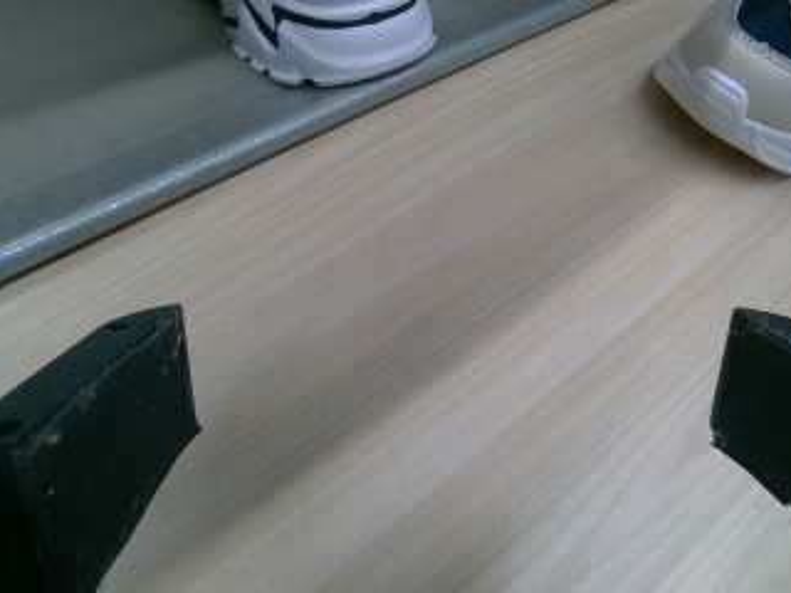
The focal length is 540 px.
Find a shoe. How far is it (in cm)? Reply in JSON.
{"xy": [327, 43], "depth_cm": 20.6}
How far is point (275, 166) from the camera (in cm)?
20.5
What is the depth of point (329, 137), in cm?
21.7
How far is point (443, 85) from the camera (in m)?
0.242
